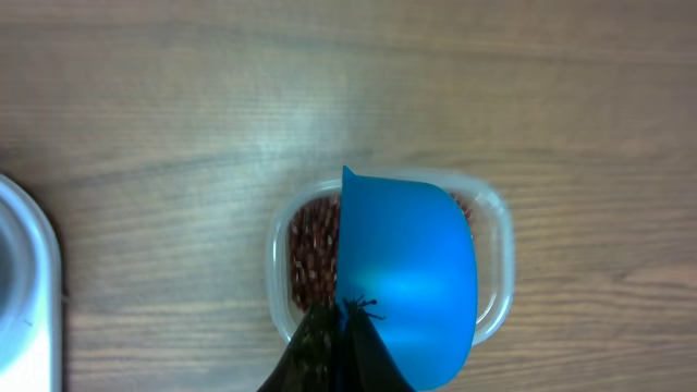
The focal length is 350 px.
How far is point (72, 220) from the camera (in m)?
0.260
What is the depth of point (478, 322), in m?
0.239
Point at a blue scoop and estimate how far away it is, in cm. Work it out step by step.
Position in the image: (407, 266)
Endpoints: (338, 276), (476, 283)
Span in the image = sqrt((476 - 338)**2 + (283 - 276)**2) = 138 px
Actual span ~ 4.5 cm
Depth = focal length * actual span / span in the image = 350 * 4.5 / 138 = 11.4 cm
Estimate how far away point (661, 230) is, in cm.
34.3
